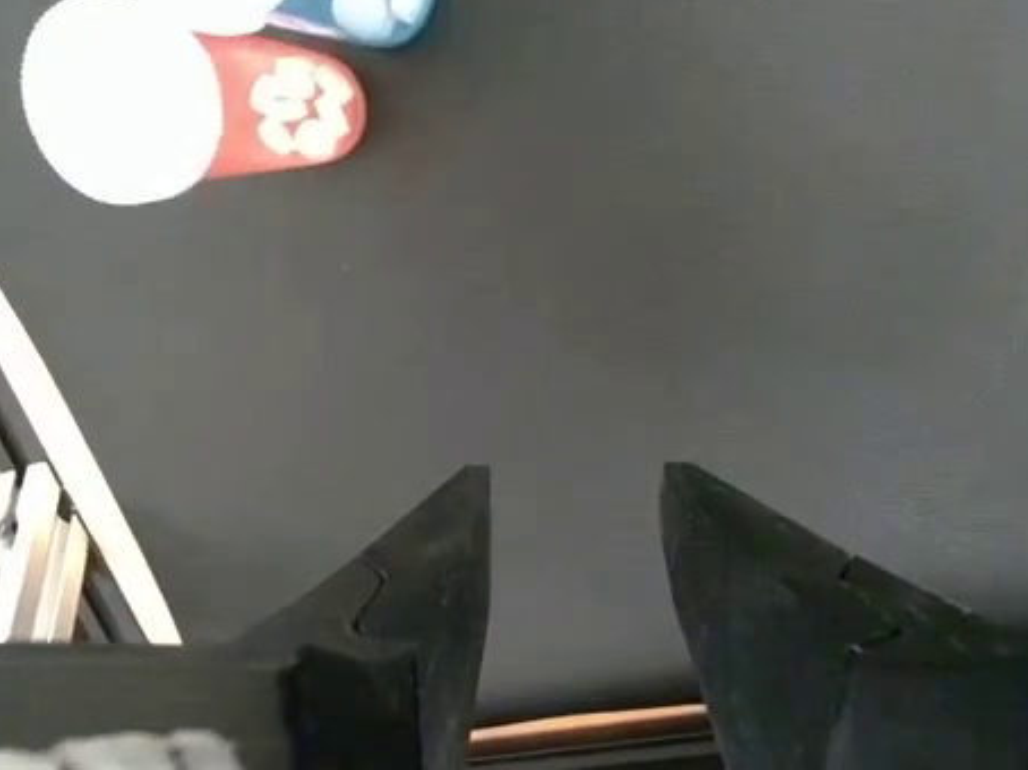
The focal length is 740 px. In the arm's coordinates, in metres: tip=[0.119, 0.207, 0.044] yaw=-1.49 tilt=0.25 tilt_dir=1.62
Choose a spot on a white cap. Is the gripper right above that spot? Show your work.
White cap: pixel (121, 78)
Going straight down, the gripper lands at: (614, 369)
Error right in the image ≈ -0.062 m
Error up in the image ≈ 0.057 m
Image right, in the arm's axes = (cos(yaw), sin(yaw)) = (cos(-1.49), sin(-1.49)) = (0.081, -0.997)
Image up, in the arm's axes = (-sin(yaw), cos(yaw)) = (0.997, 0.081)
Move = error right × image right + error up × image up = -0.062 × (0.081, -0.997) + 0.057 × (0.997, 0.081) = (0.052, 0.066) m
New position = tip + move = (0.119, 0.207) + (0.052, 0.066) = (0.171, 0.273) m
Length of the move = √(0.052² + 0.066²) = 0.084 m
Lined up (within 0.02 m)? 0.084 ≥ 0.02, so no
